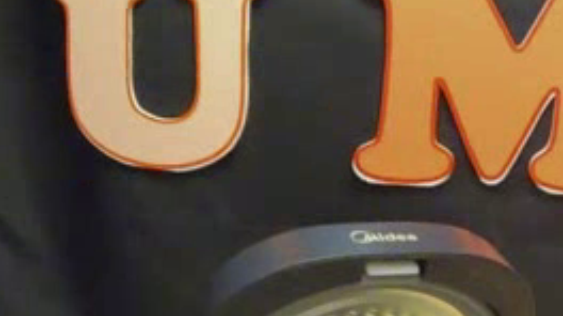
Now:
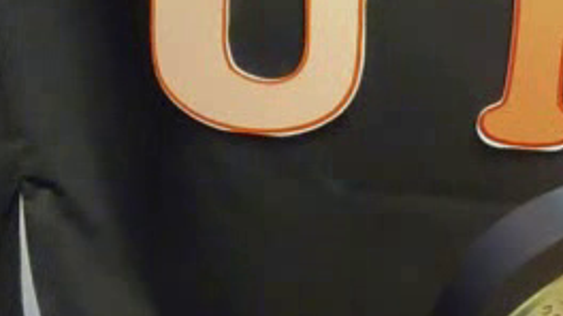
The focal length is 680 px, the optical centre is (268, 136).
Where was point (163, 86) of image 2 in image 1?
[78, 124]
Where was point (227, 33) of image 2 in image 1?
[130, 76]
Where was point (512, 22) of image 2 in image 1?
[385, 62]
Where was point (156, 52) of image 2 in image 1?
[72, 93]
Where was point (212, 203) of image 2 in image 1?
[126, 231]
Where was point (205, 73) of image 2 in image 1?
[113, 113]
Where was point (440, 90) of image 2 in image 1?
[319, 128]
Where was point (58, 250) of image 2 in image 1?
out of view
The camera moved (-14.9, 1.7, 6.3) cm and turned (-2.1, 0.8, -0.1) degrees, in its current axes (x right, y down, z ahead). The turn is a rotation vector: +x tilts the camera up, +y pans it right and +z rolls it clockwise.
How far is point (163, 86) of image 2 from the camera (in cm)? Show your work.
Match in image 1: (78, 124)
Lens distortion: too large to triangulate
Estimated depth ≈ 88.7 cm
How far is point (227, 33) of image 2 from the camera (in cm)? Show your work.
Match in image 1: (130, 76)
Lens distortion: too large to triangulate
Estimated depth ≈ 83.9 cm
